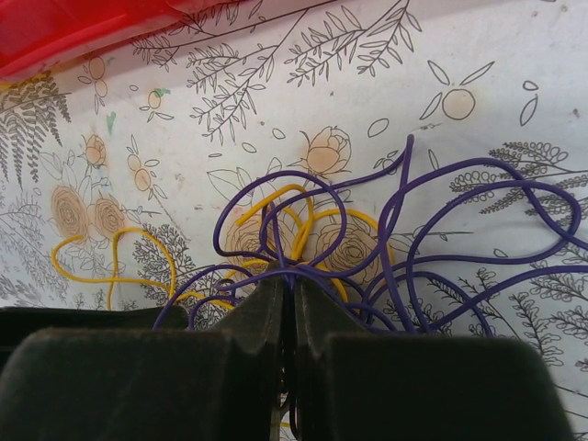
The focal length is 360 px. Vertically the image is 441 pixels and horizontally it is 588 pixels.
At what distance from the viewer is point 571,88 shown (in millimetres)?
95

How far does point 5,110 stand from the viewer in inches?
9.25

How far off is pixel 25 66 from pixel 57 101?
0.05 metres

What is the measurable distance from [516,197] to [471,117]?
0.092 ft

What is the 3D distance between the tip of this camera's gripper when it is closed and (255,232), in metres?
0.02

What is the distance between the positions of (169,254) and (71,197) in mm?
86

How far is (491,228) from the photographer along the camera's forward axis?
0.11 m

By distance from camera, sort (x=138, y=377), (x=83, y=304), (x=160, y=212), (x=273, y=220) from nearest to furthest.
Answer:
(x=138, y=377) → (x=273, y=220) → (x=160, y=212) → (x=83, y=304)

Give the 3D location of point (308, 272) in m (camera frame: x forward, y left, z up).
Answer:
(0.131, -0.005, -0.017)

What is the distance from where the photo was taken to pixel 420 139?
0.12m

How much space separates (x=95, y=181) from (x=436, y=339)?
8.63 inches

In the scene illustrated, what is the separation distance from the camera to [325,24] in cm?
12.2

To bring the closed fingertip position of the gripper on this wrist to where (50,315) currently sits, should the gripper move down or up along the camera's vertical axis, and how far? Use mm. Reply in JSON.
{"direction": "down", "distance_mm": 21}

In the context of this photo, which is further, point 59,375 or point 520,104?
point 520,104

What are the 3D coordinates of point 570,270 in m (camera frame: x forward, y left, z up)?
(0.106, -0.082, -0.014)

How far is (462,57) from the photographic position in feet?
0.35

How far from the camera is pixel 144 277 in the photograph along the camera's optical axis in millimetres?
208

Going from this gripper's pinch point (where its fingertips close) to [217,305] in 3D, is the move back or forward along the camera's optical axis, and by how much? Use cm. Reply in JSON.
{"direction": "forward", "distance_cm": 3.5}

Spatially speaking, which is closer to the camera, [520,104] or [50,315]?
[520,104]

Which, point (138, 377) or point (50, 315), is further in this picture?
point (50, 315)

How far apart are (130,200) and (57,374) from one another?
180 millimetres

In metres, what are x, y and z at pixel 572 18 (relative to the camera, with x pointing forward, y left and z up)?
(0.092, -0.071, 0.053)

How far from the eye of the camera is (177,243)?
186 mm

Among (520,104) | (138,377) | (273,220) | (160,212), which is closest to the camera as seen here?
(138,377)

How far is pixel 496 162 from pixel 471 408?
9.7 centimetres

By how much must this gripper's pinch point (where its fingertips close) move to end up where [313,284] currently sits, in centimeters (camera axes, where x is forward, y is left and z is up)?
(-3.4, -0.8, 0.0)

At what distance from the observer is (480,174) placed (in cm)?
11.1
